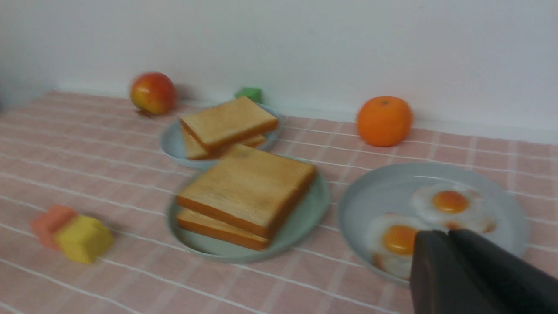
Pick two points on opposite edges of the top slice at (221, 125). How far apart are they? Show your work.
Actual size ≈ 11.6 cm
Edge pixels: (192, 135), (266, 111)
Size in the image = √((266 - 192)² + (135 - 111)²) = 78 px
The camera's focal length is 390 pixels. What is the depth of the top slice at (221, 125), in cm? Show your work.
Distance = focal length × actual size / size in the image = 390 × 11.6 / 78 = 58.0 cm
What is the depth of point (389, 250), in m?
0.387
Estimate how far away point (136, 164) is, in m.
0.585
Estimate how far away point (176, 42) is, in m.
0.701
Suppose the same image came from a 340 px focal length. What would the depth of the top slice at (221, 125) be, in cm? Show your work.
Distance = focal length × actual size / size in the image = 340 × 11.6 / 78 = 50.6 cm
